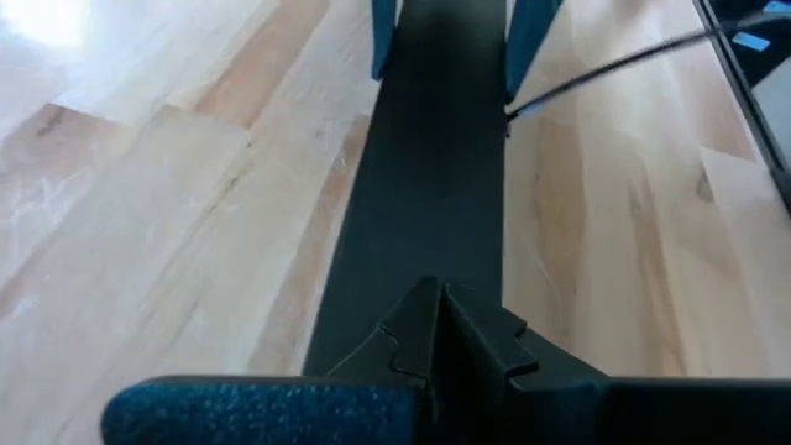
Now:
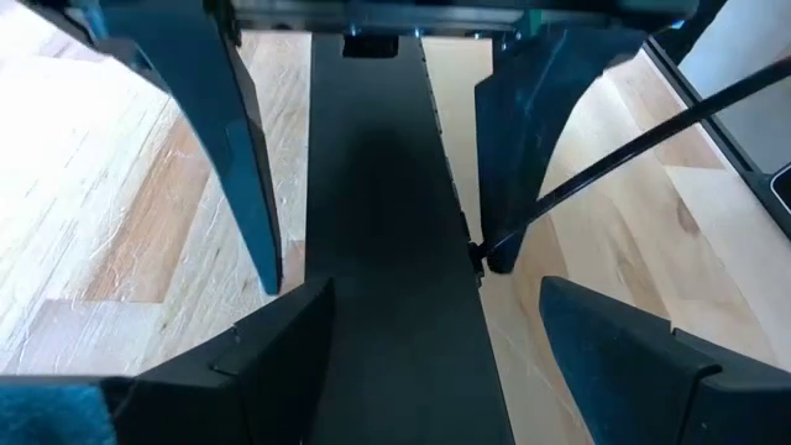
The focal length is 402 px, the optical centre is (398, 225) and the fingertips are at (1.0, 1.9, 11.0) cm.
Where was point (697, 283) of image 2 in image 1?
[697, 238]
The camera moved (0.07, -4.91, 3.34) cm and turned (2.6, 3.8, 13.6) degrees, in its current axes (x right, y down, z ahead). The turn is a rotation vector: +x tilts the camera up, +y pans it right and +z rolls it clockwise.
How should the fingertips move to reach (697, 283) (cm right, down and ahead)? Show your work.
In image 1: (697, 238)
Lens distortion: small
With the camera's turn undone = (697, 238) rotated by (-2.6, -3.8, -13.6) degrees = (654, 191)
Parallax in y = 191 − 283 = -92 px
Pixels from centre = 191 − 225 = -34 px
Depth = (focal length × move down − pixels from centre × move ahead) ÷ parallax = (402 × (-4.91) − (-34) × 3.34) ÷ (-92) = (-1973.82 − (-113.56)) ÷ (-92) = -1860.26 ÷ (-92) = 20.2 cm
Right of the camera ≈ 15.3 cm
Down from the camera ≈ 3.0 cm
From the fingertips = (right, down, depth) − fingertips = (15.3, 3.0, 20.2) − (1.0, 1.9, 11.0) = (14.3, 1.1, 9.2) cm
Would the fingertips close on that exact spot? no
